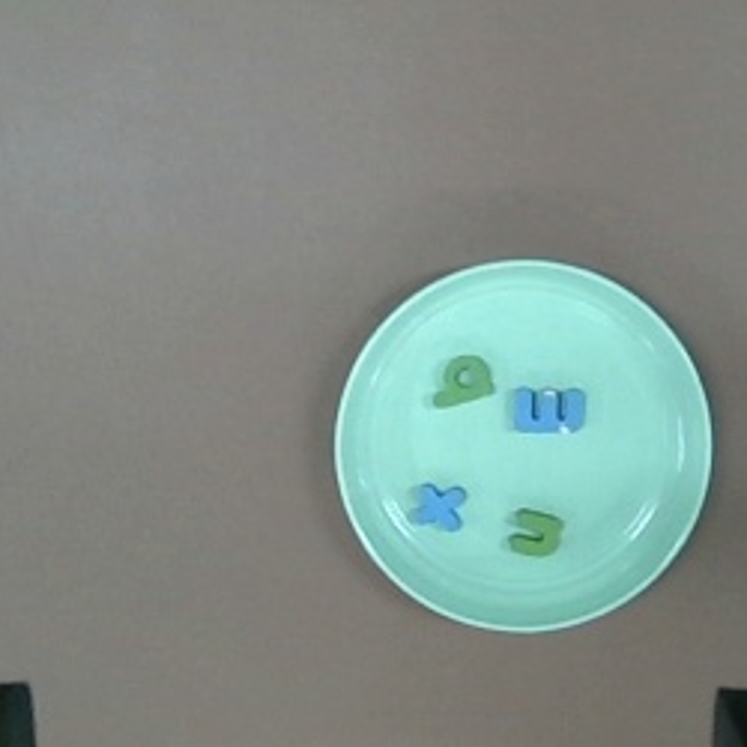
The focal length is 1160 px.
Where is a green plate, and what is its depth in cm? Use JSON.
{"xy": [527, 407], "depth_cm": 63.0}
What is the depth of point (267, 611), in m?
0.647
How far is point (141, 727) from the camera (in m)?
0.652
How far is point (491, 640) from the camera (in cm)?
64.9
